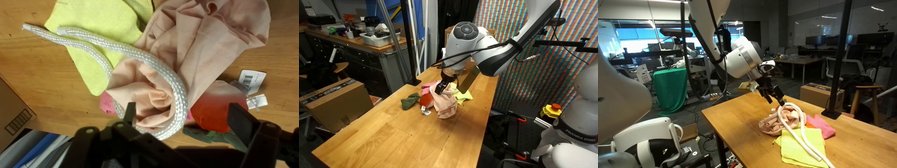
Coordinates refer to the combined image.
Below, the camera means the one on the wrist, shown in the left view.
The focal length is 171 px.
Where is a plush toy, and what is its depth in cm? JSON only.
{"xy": [217, 105], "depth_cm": 24.0}
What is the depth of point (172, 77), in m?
0.188
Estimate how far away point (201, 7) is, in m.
0.181
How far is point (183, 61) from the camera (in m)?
0.196
